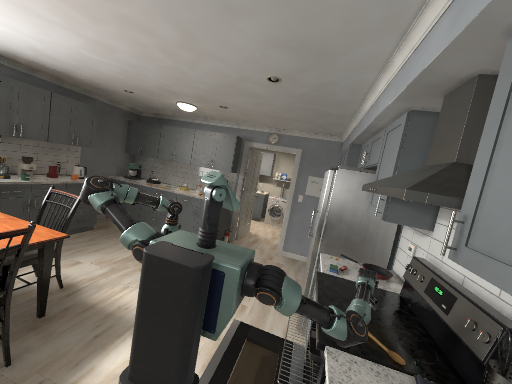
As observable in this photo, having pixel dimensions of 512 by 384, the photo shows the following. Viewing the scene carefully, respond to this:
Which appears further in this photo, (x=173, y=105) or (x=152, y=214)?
(x=152, y=214)

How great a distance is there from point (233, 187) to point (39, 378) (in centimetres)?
350.8

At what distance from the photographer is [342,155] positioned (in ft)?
12.015

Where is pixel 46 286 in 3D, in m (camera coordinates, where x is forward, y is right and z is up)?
(1.869, -1.813, -0.818)

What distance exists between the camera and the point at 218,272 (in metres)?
0.632

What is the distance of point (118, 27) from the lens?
5.280 feet

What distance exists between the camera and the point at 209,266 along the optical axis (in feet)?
1.858

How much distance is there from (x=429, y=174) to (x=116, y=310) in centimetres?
273.4

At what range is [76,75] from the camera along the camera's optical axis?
3047 millimetres

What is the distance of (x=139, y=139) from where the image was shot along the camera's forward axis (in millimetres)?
4703

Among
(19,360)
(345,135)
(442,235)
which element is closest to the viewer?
(442,235)

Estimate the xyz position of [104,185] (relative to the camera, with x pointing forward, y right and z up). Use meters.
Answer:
(0.845, -0.593, 0.025)

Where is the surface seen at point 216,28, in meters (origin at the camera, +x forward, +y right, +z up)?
(1.411, -0.258, 1.069)

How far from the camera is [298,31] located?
1299mm

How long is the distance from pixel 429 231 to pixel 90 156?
5.201m

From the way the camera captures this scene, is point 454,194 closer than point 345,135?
Yes

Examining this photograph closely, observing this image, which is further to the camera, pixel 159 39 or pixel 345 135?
pixel 345 135

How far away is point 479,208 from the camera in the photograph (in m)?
0.695

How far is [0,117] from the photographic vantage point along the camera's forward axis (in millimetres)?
2674

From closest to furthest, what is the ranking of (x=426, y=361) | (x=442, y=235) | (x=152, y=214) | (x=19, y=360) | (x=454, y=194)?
(x=454, y=194), (x=426, y=361), (x=442, y=235), (x=19, y=360), (x=152, y=214)

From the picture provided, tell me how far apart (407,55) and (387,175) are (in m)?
0.783

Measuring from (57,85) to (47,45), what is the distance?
1.643m

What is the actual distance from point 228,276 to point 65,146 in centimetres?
453.5
